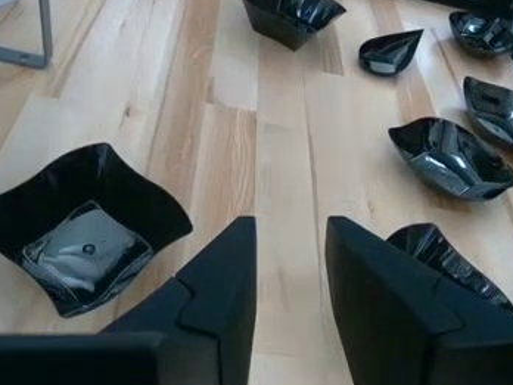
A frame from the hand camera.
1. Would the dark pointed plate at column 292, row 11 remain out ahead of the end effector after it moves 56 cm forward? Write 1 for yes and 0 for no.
0
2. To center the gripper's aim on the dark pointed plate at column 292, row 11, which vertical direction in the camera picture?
Up
